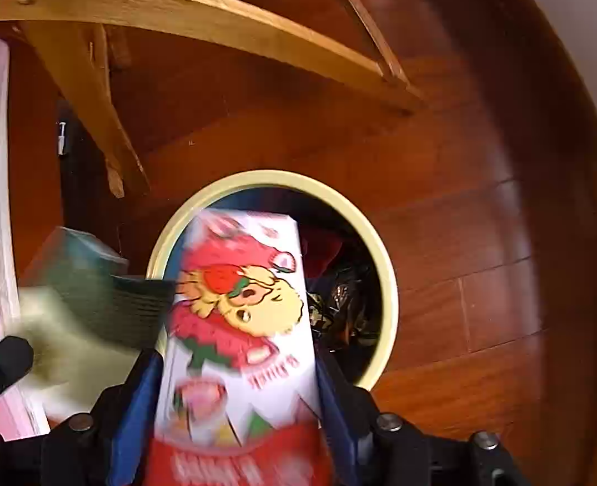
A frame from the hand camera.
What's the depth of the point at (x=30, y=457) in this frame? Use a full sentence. Looking through the camera, the point at (x=30, y=457) is about 0.05 metres away.
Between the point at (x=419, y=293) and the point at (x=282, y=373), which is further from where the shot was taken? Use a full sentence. Of the point at (x=282, y=373) and the point at (x=419, y=293), the camera is farther from the point at (x=419, y=293).
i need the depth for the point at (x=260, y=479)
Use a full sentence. The point at (x=260, y=479) appears at a camera distance of 0.08 metres.
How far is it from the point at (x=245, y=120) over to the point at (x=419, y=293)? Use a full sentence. The actual distance between the point at (x=245, y=120) and the point at (x=419, y=293) is close to 0.40 metres.
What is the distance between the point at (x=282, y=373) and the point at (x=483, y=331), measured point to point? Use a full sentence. Going straight from the point at (x=282, y=373) to the point at (x=483, y=331) covers 0.50 metres.
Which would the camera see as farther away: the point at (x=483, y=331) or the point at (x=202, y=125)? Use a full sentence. Given the point at (x=483, y=331) and the point at (x=202, y=125), the farther one from the lens is the point at (x=202, y=125).
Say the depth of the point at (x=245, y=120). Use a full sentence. The z-distance from the camera to the point at (x=245, y=120) is 0.55 metres.
